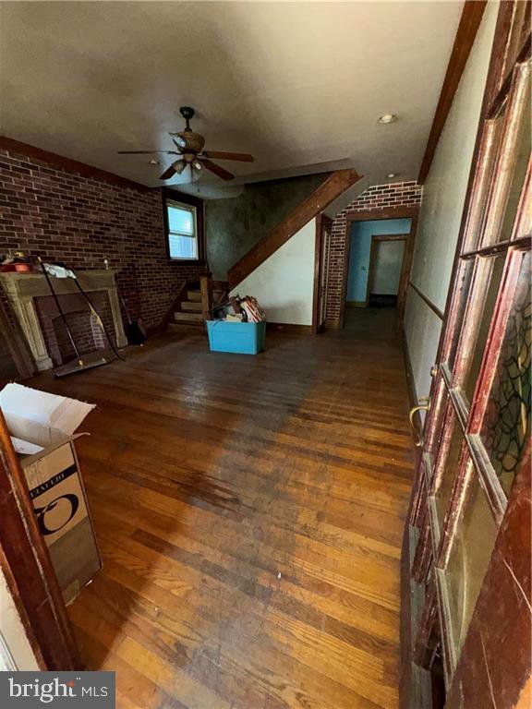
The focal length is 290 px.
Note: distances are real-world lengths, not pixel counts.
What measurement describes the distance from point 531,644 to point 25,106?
4056 millimetres

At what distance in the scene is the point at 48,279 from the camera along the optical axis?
3395mm

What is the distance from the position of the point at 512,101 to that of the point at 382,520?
1630mm

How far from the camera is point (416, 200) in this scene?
4570 mm

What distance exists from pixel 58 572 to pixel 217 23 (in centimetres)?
287

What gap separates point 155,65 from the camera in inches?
79.6

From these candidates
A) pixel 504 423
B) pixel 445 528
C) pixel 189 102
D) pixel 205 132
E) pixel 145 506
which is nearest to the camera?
pixel 504 423

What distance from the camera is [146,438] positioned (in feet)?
7.06

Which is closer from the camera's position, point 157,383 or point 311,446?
point 311,446

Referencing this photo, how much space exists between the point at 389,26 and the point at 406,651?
3.00 m

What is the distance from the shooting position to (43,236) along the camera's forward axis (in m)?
3.57

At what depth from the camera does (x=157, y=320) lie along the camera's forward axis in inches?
215

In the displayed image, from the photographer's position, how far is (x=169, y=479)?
1755 millimetres

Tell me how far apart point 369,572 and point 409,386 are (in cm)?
204

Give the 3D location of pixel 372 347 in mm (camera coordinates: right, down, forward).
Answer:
(1597, -104, 4293)

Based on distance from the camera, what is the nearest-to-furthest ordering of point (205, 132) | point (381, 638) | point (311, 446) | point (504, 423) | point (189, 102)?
point (504, 423)
point (381, 638)
point (311, 446)
point (189, 102)
point (205, 132)

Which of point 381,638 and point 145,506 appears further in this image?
point 145,506

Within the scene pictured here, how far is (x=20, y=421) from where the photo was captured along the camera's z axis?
1.13 metres

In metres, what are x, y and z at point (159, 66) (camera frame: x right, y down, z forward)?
(-0.76, -2.05, 2.04)

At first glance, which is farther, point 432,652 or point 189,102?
point 189,102

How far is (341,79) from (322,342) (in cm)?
306

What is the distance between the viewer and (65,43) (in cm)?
182

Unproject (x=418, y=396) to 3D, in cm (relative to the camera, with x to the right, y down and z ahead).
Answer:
(126, 35, 237)
